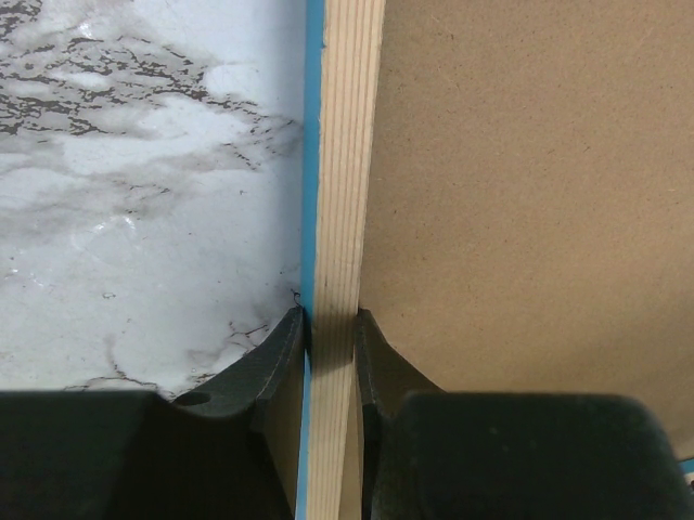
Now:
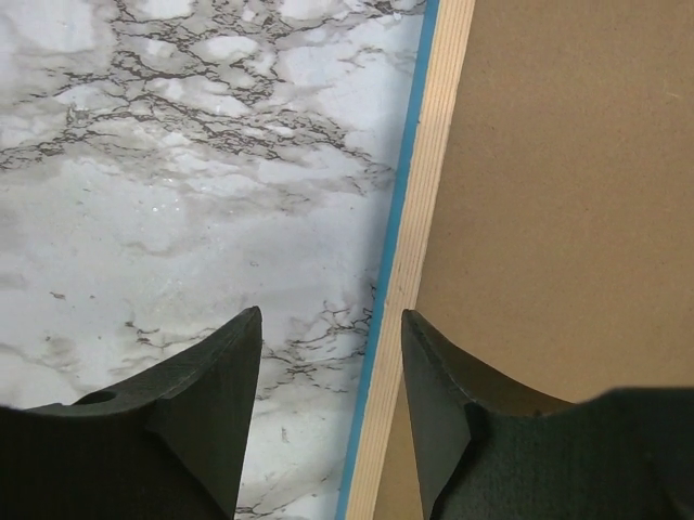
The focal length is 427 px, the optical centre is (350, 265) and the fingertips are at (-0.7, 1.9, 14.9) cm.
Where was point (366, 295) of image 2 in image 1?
[288, 304]
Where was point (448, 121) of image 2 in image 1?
[377, 38]
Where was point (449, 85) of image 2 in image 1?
out of view
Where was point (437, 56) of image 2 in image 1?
out of view
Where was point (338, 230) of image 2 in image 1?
[228, 227]
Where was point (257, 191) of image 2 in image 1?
[75, 190]
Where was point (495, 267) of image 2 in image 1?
[462, 245]
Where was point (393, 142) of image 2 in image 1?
[290, 76]
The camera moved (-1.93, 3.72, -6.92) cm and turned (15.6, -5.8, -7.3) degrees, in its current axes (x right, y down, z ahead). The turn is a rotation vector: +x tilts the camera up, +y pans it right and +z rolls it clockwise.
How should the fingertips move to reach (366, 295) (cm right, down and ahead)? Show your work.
In image 1: (288, 304)
Lens distortion: small
With the camera's turn undone = (288, 304) rotated by (-15.6, 5.8, 7.3) degrees = (317, 420)
Parallax in y = 420 - 295 = 125 px
Pixels from centre = 420 - 265 = 155 px
Depth = (focal length · move down - pixels from centre · move ahead) / parallax = (427 · 3.72 - 155 · (-6.92)) / 125 = (1588.44 - (-1072.6)) / 125 = 2661.04 / 125 = 21.3 cm
Right of the camera = (x - centre x) · depth / focal length = (366 - 350) · 21.3 / 427 = 0.8 cm
Down from the camera = (y - centre y) · depth / focal length = (295 - 265) · 21.3 / 427 = 1.5 cm
Offset = (right, down, depth) - fingertips = (0.8, 1.5, 21.3) - (-0.7, 1.9, 14.9) = (1.5, -0.4, 6.4) cm
If I closed now, would that point be between the fingertips? no
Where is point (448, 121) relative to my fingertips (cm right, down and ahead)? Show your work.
In image 1: (377, 38)
Lens distortion: small
With the camera's turn undone = (377, 38) rotated by (-15.6, 5.8, 7.3) degrees = (436, 176)
Parallax in y = 176 - 121 = 55 px
Pixels from centre = 176 - 265 = -89 px
Depth = (focal length · move down - pixels from centre · move ahead) / parallax = (427 · 3.72 - (-89) · (-6.92)) / 55 = (1588.44 - 615.88) / 55 = 972.56 / 55 = 17.7 cm
Right of the camera = (x - centre x) · depth / focal length = (448 - 350) · 17.7 / 427 = 4.1 cm
Down from the camera = (y - centre y) · depth / focal length = (121 - 265) · 17.7 / 427 = -6.0 cm
Offset = (right, down, depth) - fingertips = (4.1, -6.0, 17.7) - (-0.7, 1.9, 14.9) = (4.8, -7.9, 2.8) cm
If I closed now, would that point be between the fingertips? no
